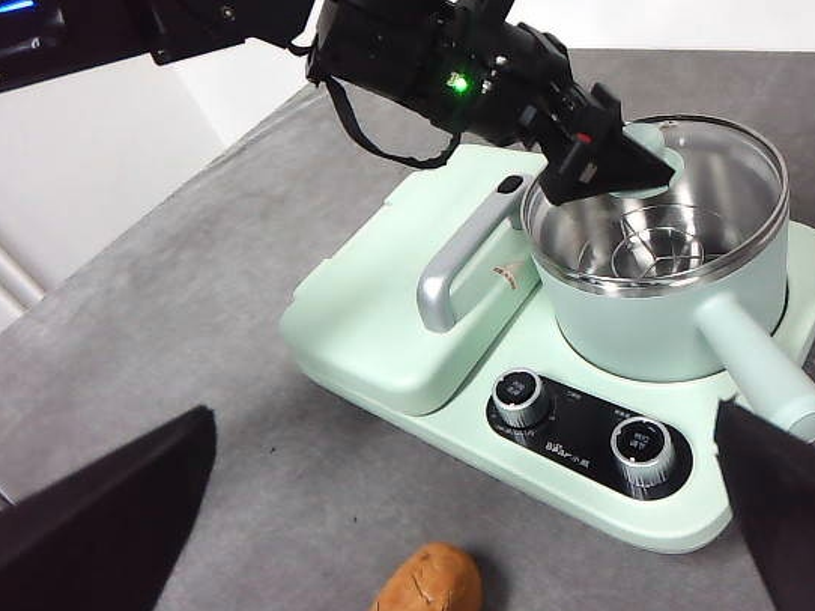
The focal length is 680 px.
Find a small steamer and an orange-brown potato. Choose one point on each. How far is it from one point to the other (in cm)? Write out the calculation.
Small steamer: at (666, 307), depth: about 37.2 cm
Orange-brown potato: at (426, 586), depth: about 38.6 cm
Difference across the image: about 20.7 cm
Depth difference = 38.6 - 37.2 = 1.4 cm
Distance = sqrt(difference across the image^2 + depth difference^2) = sqrt(20.7^2 + 1.4^2) = 20.7 cm
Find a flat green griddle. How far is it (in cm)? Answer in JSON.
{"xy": [394, 295], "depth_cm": 51.0}
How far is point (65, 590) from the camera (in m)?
0.084
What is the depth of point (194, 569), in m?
0.496
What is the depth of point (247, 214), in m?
0.843
